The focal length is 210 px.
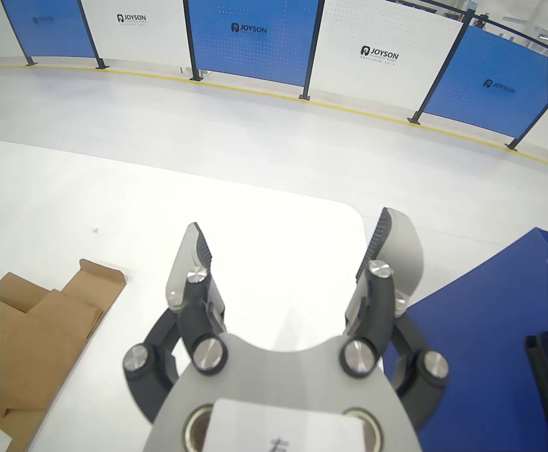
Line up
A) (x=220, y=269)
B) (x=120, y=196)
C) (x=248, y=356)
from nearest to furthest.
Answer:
(x=248, y=356) < (x=220, y=269) < (x=120, y=196)

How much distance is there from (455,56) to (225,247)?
314.0 cm

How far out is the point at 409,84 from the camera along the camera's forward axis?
2.378 m

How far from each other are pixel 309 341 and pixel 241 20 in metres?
3.134

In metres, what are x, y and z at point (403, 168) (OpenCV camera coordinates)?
(1.119, -0.427, 1.871)

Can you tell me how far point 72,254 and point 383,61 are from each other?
3.079 m

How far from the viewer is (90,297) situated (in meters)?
0.253

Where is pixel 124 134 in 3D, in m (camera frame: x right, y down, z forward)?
(-1.411, -0.715, 1.729)

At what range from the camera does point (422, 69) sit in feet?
7.342

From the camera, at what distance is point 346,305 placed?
0.300 meters

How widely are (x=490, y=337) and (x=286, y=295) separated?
0.293 m

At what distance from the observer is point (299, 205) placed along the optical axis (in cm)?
42.7

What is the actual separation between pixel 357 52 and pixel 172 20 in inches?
88.33

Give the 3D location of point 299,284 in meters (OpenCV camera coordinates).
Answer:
(0.028, 0.107, 0.313)

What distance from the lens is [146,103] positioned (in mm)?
2156

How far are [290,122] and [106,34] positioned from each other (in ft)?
9.460

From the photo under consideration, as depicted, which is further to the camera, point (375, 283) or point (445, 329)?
point (445, 329)

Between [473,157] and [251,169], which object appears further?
[473,157]

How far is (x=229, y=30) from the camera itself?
2308 millimetres

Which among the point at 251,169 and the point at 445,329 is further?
the point at 251,169

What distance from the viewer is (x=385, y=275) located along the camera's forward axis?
0.086 metres

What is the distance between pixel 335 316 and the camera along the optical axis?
0.289 metres

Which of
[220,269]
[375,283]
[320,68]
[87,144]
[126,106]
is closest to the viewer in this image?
[375,283]
